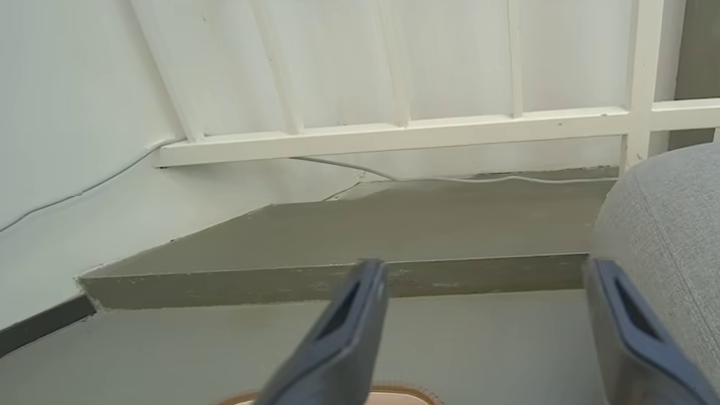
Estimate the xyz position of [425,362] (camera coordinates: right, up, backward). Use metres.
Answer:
(0.095, -0.234, -0.707)

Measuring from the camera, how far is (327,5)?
40.72 inches

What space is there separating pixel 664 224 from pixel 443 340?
0.43 m

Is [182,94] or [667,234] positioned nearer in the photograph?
[667,234]

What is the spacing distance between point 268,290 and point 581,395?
0.56 m

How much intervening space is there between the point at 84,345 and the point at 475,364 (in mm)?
686

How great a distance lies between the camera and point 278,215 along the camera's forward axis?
107.8 centimetres

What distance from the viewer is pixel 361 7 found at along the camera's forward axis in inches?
40.08

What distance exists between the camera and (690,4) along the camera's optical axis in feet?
2.70

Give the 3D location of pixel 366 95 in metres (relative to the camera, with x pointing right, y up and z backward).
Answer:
(0.018, 0.231, -1.107)

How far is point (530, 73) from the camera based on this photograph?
38.82 inches

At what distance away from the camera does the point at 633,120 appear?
0.74 m

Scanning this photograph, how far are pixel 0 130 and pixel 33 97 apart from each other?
69 millimetres

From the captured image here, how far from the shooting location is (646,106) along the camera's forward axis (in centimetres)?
73.0

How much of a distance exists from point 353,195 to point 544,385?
1.996 feet

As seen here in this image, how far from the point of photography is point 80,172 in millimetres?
945

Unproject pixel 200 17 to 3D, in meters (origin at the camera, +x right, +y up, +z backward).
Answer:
(-0.273, 0.324, -0.959)

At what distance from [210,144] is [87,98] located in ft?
0.64

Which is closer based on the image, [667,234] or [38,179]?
[667,234]

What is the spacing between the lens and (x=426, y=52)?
1.03 m

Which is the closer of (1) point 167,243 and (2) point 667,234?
(2) point 667,234
